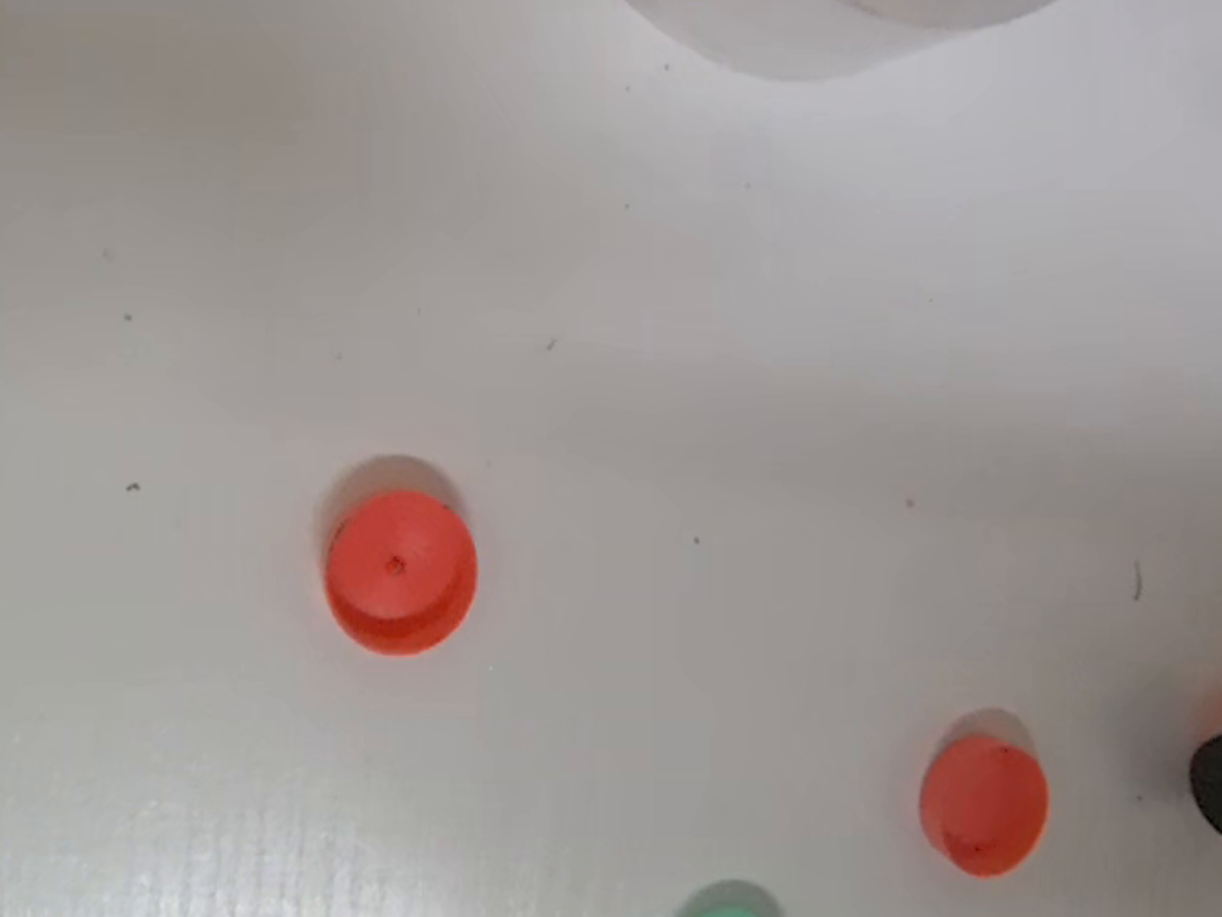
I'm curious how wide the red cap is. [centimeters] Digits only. 2.7
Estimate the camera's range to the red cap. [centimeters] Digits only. 21.4
